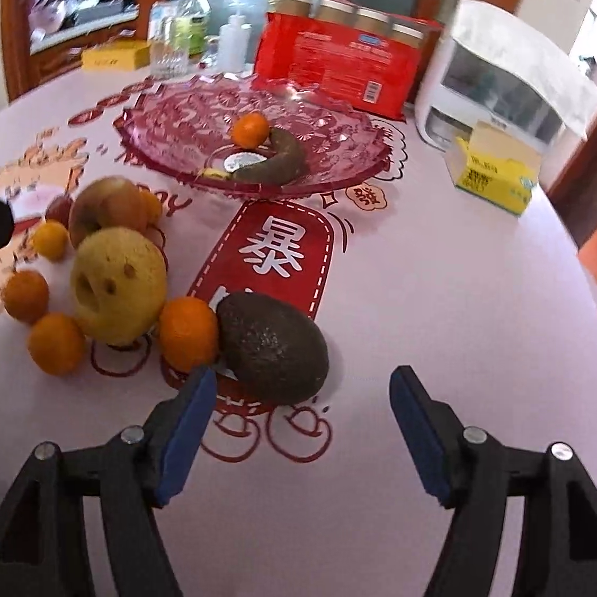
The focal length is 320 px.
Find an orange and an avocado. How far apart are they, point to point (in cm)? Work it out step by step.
Orange: pixel (188, 330), depth ≈ 17.2 cm
Avocado: pixel (273, 347), depth ≈ 16.7 cm
Offset across the image ≈ 4.9 cm
Depth offset = 17.2 − 16.7 = 0.5 cm
Straight-line distance = √(offset across the image² + depth offset²) = √(4.9² + 0.5²) = 4.9 cm
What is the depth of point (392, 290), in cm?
27.9
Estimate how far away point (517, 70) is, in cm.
32.9
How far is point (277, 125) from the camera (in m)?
0.383
